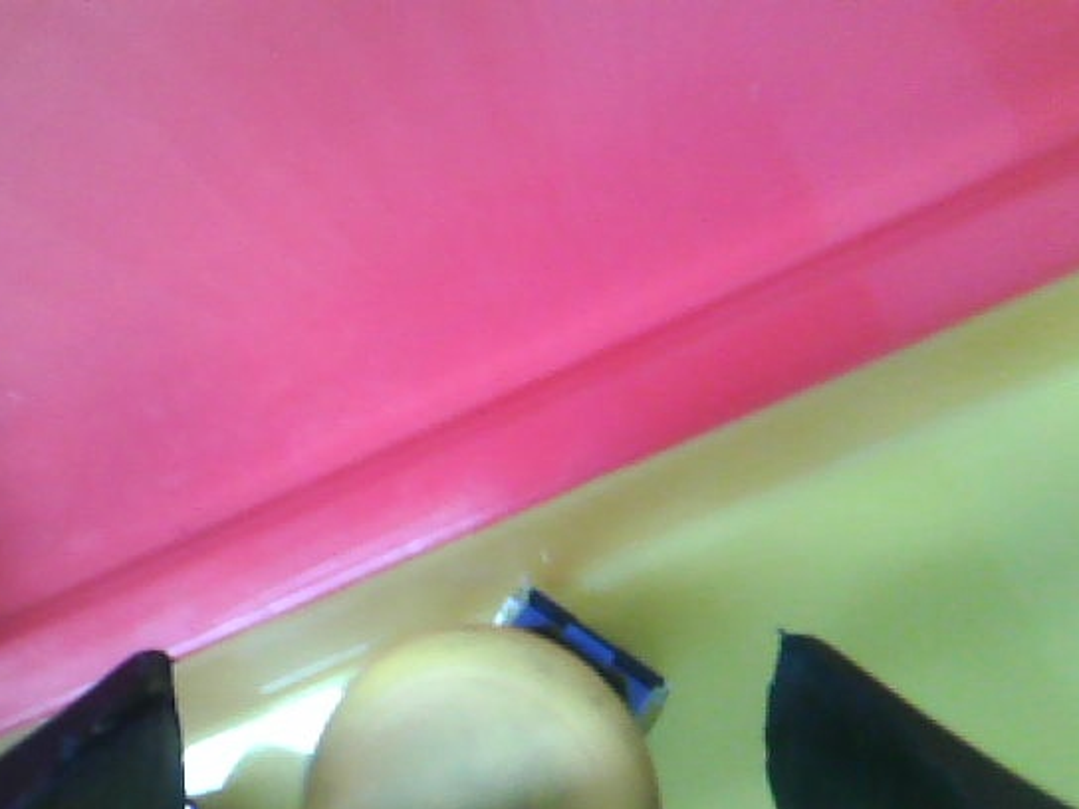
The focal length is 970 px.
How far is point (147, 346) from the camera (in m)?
0.199
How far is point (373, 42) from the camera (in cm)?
20.0
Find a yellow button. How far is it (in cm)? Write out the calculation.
Pixel: (482, 784)
Endpoints: (308, 772), (655, 772)
Apparent size = 655 - 308 = 347 px
True size ≈ 3.7 cm
Depth = focal length * true size / apparent size = 970 * 3.7 / 347 = 10.3 cm
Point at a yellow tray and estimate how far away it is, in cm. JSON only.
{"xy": [873, 516], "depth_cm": 17.0}
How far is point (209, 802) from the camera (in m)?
0.183
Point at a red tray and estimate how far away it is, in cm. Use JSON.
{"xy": [338, 256], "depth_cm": 19.5}
